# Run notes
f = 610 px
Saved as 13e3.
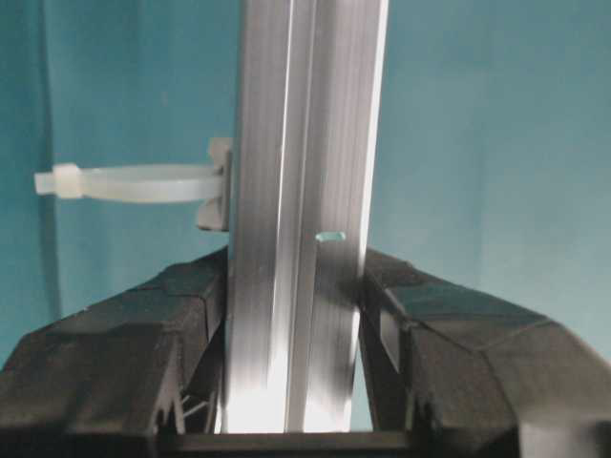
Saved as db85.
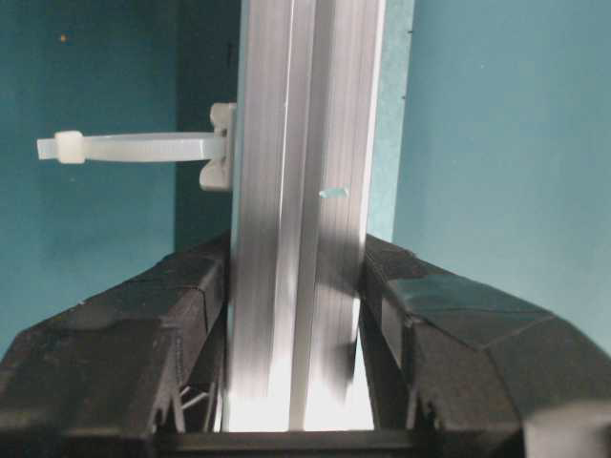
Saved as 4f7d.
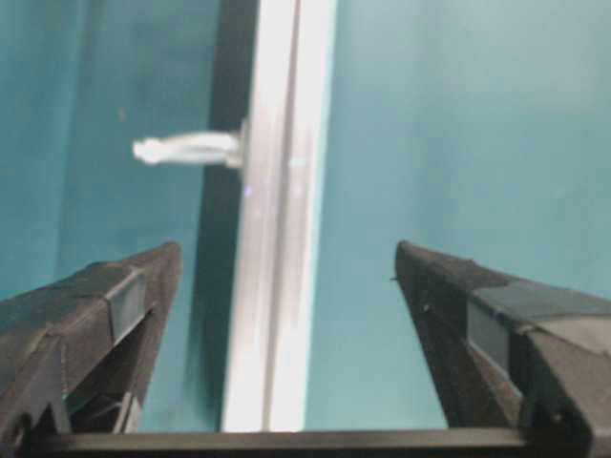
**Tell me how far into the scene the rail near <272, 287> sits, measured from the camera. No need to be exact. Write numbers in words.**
Eleven inches.

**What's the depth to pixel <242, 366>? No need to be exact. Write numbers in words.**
Ten inches.

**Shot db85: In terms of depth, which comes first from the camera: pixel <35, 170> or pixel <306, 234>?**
Pixel <306, 234>.

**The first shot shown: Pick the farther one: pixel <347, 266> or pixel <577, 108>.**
Pixel <577, 108>.

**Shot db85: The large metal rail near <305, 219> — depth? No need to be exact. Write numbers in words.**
Five inches.

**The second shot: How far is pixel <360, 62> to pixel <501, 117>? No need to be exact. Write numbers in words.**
Three inches.

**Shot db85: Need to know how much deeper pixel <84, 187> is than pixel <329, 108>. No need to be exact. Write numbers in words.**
Three inches.

